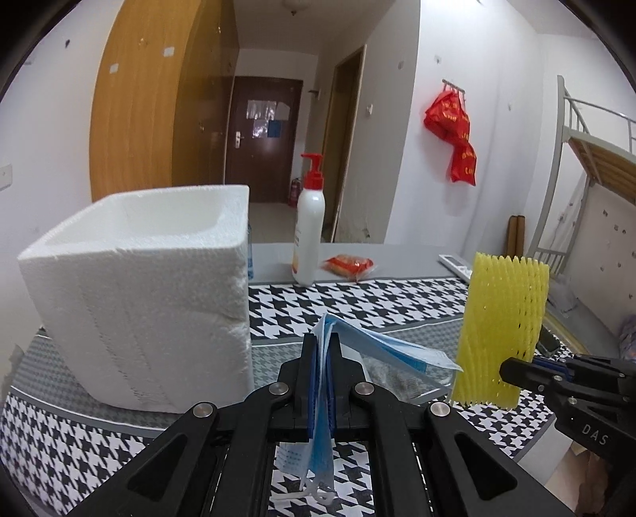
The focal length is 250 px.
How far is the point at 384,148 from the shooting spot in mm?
1399

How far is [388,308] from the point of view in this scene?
36.3cm

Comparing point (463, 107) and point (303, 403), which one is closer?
point (303, 403)

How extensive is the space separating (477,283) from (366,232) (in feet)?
5.344

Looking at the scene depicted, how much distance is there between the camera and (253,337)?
0.276 metres

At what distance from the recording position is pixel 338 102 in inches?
87.13

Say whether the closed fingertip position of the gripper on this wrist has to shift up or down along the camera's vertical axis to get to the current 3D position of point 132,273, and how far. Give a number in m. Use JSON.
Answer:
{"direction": "up", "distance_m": 0.036}

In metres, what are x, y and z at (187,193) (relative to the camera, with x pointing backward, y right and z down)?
(-0.222, -0.142, -0.089)

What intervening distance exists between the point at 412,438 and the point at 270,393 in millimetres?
51

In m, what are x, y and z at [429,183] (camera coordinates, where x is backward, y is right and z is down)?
(-1.346, 0.684, -0.586)

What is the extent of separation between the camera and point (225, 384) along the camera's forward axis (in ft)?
0.515

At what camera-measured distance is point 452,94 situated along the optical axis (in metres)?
1.005

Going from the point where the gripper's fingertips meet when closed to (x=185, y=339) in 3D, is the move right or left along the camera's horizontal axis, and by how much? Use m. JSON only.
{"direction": "left", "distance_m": 0.081}

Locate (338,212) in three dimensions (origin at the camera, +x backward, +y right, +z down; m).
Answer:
(-2.207, 0.175, -0.592)

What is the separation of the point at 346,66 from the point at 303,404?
9.791ft

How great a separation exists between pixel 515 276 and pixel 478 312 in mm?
38

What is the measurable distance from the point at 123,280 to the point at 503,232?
2474mm

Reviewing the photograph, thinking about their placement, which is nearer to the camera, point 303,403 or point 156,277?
point 303,403

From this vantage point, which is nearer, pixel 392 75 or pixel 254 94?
pixel 392 75

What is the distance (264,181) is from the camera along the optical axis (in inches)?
139.35

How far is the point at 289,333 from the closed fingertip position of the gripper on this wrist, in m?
0.168

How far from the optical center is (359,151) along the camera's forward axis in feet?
5.737

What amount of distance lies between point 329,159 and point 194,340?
9.199 ft

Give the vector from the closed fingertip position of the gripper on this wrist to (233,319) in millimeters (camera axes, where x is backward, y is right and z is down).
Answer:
(-4, -50, -10)

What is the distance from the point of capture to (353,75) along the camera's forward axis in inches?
77.92

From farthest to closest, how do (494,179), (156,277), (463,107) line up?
(494,179)
(463,107)
(156,277)

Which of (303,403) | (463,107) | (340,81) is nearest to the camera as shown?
(303,403)
